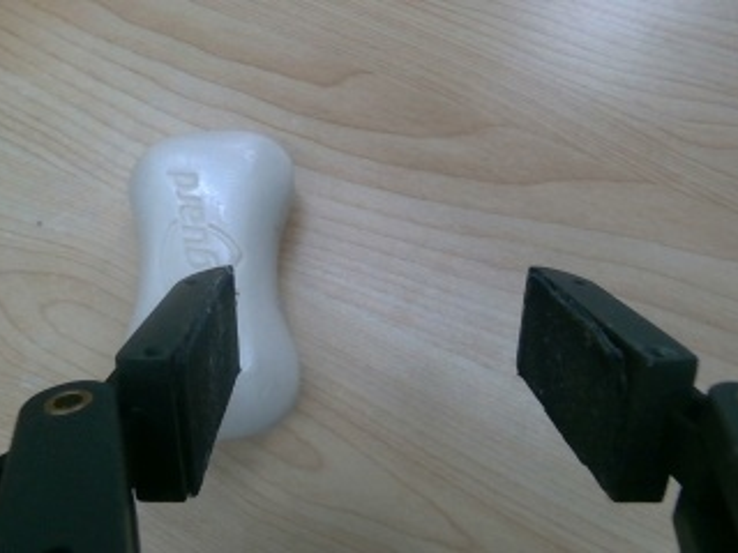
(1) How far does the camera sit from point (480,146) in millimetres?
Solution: It's roughly 182 mm from the lens.
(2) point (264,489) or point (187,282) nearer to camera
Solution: Closer: point (187,282)
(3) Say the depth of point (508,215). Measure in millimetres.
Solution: Around 175 mm.
